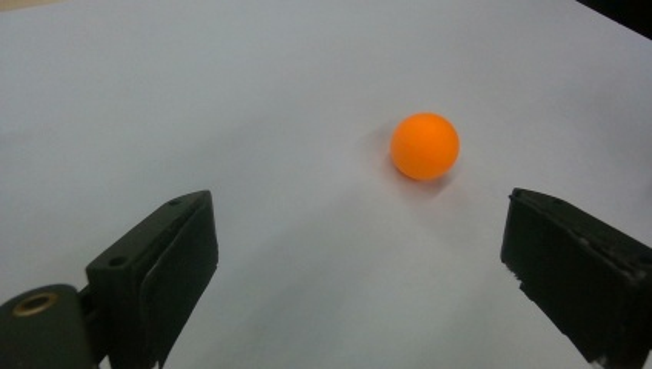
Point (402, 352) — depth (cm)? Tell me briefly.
About 15 centimetres from the camera.
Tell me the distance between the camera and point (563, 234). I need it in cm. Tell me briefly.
Maybe 6 centimetres.
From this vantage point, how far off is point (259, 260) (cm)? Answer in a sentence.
It's 17 centimetres away.
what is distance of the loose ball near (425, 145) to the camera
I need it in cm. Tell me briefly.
Roughly 18 centimetres from the viewpoint.
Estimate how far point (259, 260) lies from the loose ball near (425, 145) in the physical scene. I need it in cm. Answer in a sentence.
I get 11 centimetres.
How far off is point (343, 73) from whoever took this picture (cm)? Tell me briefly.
About 26 centimetres from the camera.
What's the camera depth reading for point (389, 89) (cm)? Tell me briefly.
Around 26 centimetres.
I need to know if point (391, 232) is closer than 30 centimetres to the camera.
Yes
